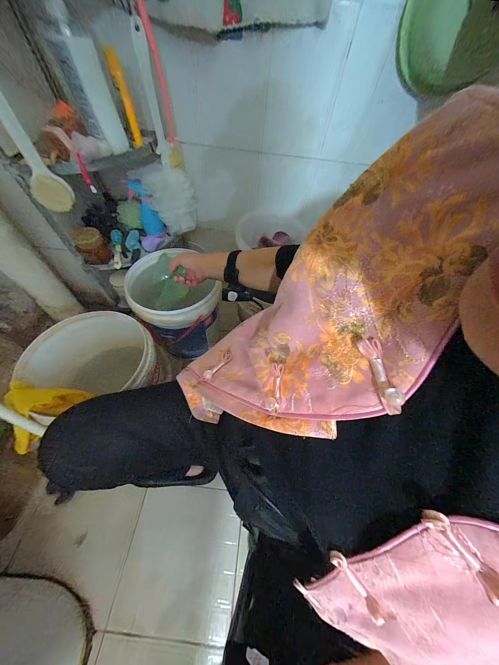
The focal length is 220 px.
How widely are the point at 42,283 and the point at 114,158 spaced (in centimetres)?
47.8

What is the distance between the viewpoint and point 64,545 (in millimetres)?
598

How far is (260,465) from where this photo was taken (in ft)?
0.997

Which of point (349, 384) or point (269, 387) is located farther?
point (269, 387)

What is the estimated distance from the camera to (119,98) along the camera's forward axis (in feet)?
1.880

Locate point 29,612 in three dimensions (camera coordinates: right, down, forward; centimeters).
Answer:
(-49.6, 63.3, 49.3)

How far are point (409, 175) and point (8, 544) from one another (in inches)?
42.12

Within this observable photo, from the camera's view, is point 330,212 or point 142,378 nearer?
point 330,212

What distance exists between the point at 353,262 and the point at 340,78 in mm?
729

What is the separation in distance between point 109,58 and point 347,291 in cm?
82.5

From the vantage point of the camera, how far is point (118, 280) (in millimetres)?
866

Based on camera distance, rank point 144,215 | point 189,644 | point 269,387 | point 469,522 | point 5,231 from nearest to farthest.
point 469,522 → point 269,387 → point 189,644 → point 5,231 → point 144,215

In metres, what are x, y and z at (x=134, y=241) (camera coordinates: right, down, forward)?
(-0.447, -0.355, 0.849)

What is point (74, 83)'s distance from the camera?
1.652 ft

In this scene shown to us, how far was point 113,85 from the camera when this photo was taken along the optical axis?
21.70 inches

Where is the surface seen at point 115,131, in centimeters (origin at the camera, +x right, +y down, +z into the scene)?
(-36.8, -55.0, 59.9)

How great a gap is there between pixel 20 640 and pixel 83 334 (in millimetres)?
655

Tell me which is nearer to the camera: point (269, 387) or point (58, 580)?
point (269, 387)

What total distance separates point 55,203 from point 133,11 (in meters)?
0.473

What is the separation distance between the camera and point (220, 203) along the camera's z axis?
3.379 feet

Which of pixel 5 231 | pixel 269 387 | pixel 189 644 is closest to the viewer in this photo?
pixel 269 387

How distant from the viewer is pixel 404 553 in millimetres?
135

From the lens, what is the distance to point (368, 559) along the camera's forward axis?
0.153m
